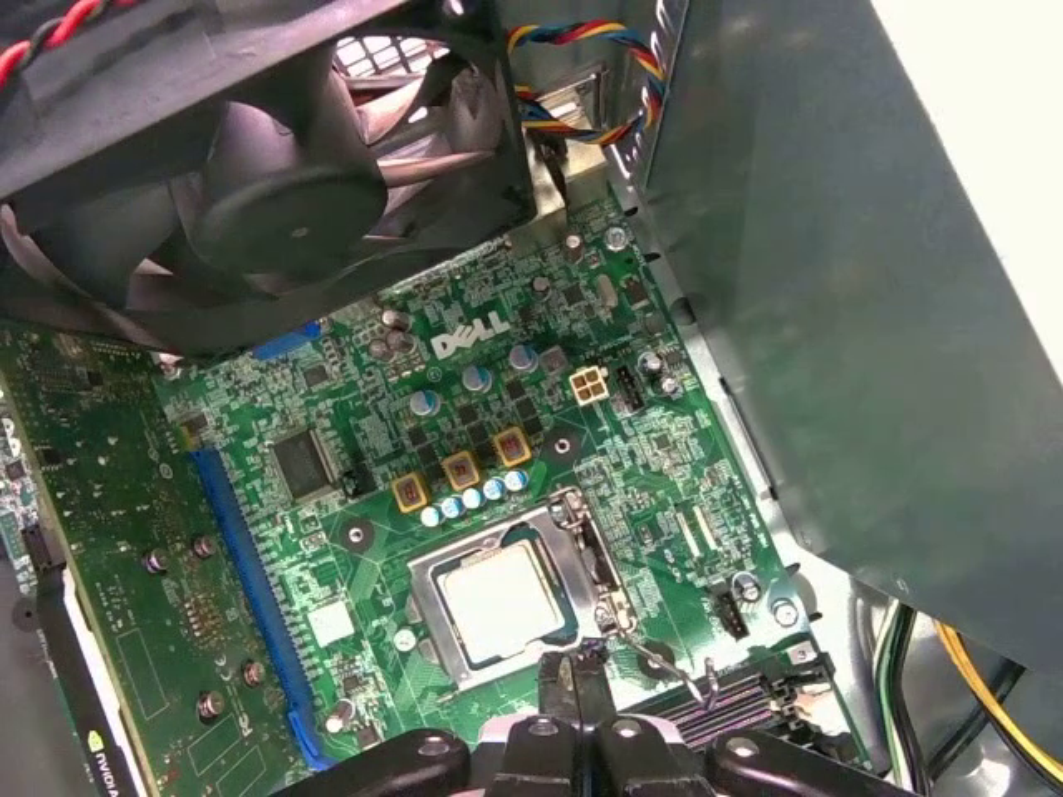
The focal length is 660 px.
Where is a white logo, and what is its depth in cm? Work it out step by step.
Location: (467, 336)
Opposite edges: (433, 350), (500, 320)
Span in pixels = sqrt((500 - 433)**2 + (350 - 320)**2) = 73 px
Physical span ~ 2.4 cm
Depth = focal length * physical span / span in pixels = 660 * 2.4 / 73 = 21.7 cm
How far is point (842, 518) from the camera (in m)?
0.16
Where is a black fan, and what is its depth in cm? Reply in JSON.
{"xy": [278, 200], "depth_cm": 11.2}
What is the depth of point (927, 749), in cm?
21.2
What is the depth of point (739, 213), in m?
0.14
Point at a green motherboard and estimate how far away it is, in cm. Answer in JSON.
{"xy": [477, 469], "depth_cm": 21.2}
